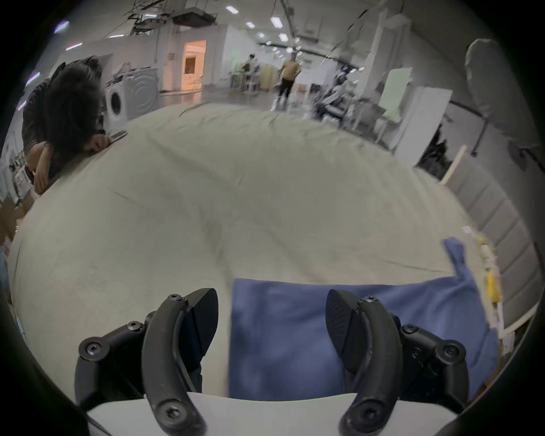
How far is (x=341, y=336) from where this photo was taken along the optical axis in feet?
0.24

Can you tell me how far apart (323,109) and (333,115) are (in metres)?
0.26

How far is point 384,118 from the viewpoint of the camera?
8.585ft

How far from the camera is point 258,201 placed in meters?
0.22

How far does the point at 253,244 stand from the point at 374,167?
0.48 meters

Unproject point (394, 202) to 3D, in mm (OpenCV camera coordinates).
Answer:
(293, -39, 319)

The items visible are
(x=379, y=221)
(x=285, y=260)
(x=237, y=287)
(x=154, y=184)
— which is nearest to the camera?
(x=237, y=287)

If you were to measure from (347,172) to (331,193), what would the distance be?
0.421 ft

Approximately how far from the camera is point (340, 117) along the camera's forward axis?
3.03 meters

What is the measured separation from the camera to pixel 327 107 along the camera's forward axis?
2.96m

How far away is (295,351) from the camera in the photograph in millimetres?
104

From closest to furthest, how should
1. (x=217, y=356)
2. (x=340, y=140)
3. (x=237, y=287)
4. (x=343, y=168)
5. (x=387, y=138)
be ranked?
(x=217, y=356) < (x=237, y=287) < (x=343, y=168) < (x=340, y=140) < (x=387, y=138)

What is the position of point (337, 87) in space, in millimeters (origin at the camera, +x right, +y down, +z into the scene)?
(1471, -3000, 2683)

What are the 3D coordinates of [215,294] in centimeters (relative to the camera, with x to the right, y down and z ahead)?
(-4.2, 5.6, 10.7)

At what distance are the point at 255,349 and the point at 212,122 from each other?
536 millimetres

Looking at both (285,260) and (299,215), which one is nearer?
(285,260)

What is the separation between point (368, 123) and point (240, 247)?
5.53 m

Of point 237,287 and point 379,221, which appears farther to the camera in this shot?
point 379,221

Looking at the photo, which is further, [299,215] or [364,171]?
[364,171]

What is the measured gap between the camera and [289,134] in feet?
1.48

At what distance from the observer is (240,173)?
0.26 m

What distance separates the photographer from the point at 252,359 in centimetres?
9.5

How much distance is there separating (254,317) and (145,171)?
286 millimetres
